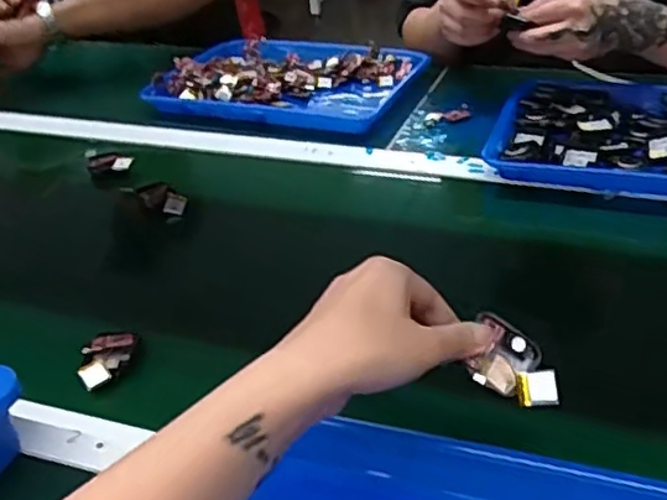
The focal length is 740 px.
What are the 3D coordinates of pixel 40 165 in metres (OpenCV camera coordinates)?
(-0.478, -0.138, 1.233)

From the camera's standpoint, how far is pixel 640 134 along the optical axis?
773mm

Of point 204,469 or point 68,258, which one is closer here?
point 204,469

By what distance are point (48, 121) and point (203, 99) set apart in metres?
0.371

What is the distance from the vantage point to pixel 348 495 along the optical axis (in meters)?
0.379

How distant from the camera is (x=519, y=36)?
820 mm

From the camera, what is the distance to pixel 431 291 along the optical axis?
15.79 inches

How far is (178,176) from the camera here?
56.31 inches

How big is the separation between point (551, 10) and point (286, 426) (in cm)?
63.1

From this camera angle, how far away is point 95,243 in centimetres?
136.4

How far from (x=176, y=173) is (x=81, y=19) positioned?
39.7cm

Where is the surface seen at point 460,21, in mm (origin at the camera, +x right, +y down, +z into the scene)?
(146, -260, 842)

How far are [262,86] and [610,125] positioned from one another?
444mm

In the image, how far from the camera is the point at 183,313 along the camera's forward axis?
154.1 cm

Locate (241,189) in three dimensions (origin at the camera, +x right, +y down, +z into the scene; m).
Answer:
(-0.187, -0.123, 1.527)

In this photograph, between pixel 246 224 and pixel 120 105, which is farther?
pixel 246 224

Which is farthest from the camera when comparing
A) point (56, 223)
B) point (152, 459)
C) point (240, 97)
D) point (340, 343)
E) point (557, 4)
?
point (56, 223)

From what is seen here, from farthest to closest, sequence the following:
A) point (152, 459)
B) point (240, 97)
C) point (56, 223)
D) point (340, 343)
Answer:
point (56, 223), point (240, 97), point (340, 343), point (152, 459)

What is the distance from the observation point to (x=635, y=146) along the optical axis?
29.60 inches

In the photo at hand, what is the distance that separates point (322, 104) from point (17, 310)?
29.45 inches

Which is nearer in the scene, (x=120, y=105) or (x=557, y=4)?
(x=557, y=4)

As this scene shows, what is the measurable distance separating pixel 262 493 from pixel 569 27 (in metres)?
0.610

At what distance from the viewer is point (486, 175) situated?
761 millimetres
